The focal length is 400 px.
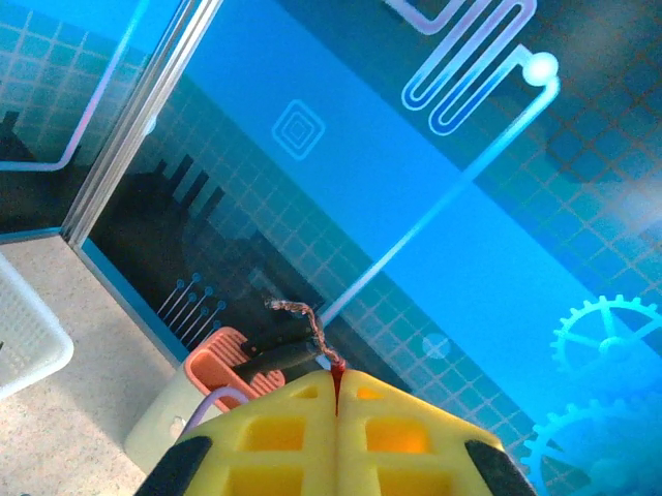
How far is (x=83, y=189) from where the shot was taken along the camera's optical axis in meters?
0.787

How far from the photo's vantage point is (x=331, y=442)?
0.062 m

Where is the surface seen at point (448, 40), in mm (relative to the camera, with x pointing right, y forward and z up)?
(159, 540, 279)

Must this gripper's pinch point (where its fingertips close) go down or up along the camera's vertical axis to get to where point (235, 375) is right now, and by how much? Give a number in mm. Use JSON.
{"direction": "down", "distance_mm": 143}

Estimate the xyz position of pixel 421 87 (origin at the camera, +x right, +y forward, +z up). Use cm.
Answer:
(12.7, 56.3, 22.5)

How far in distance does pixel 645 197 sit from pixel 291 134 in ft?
1.626

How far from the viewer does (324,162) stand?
63.7 centimetres

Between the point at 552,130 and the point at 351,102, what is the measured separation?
0.279 meters

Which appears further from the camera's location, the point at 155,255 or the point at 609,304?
the point at 155,255

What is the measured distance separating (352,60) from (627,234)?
0.441 m

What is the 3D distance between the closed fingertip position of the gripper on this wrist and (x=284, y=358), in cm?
46.3

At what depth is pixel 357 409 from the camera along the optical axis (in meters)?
0.072

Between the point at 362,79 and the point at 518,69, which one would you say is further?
the point at 362,79

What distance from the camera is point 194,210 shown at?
74.5cm

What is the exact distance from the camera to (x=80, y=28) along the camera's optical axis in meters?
0.553

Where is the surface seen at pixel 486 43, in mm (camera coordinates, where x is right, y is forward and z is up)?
(205, 524, 268)

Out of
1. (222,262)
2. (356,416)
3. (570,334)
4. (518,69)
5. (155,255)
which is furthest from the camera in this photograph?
(155,255)

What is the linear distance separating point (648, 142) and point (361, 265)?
0.406m

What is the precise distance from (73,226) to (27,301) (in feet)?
1.057

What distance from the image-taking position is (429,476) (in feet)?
0.189

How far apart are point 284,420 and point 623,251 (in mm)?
590

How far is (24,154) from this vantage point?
0.638 m

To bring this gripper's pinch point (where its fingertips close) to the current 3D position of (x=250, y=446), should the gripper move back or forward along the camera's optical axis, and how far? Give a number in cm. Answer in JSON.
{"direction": "back", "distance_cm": 2.4}

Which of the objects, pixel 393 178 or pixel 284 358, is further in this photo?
pixel 393 178

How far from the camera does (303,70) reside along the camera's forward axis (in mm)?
619

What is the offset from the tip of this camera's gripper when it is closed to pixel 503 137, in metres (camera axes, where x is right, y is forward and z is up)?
(0.231, 0.446, 0.182)

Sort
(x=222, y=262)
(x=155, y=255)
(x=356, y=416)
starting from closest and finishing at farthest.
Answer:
(x=356, y=416)
(x=222, y=262)
(x=155, y=255)
